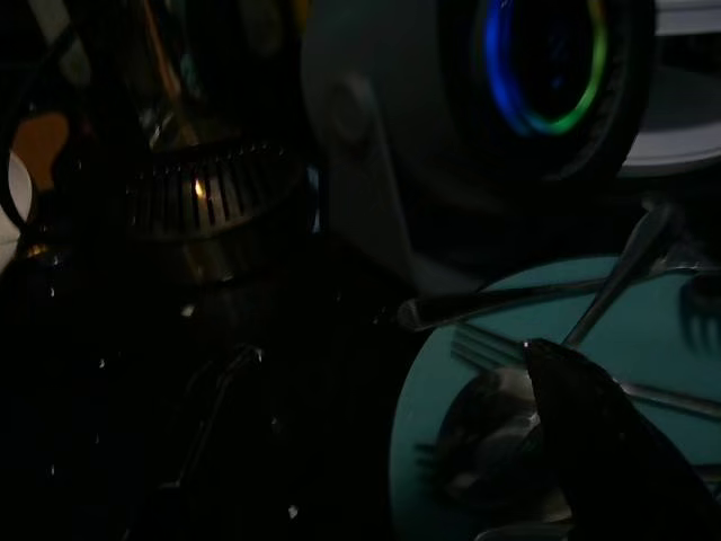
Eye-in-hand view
distance camera the spot at pixel (231,130)
A rough figure will do. Spell it out.

thirty-three centimetres

distance camera the spot at pixel (445,120)
A rough figure will do. Spell it out.

seventeen centimetres

distance camera the spot at pixel (513,96)
A rough figure will do. Spell it out.

nineteen centimetres

